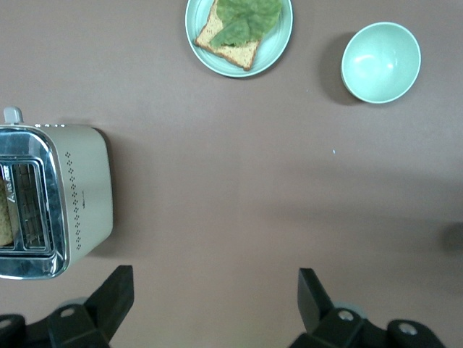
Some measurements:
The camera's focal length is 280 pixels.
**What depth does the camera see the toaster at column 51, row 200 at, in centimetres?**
43.3 centimetres

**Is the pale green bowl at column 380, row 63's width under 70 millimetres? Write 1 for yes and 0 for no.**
0

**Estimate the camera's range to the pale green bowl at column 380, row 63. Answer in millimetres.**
532 millimetres

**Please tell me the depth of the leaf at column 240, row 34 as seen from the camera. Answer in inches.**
19.7 inches

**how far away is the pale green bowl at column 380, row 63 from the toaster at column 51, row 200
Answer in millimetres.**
627 millimetres

